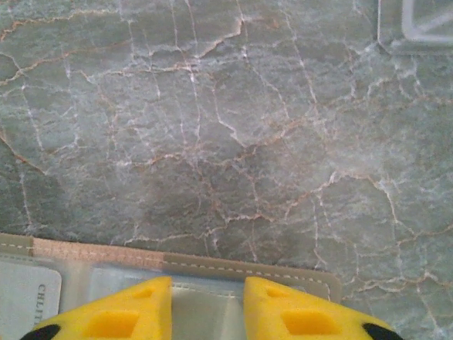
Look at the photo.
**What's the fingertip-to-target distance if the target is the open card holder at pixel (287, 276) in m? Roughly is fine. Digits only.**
0.03

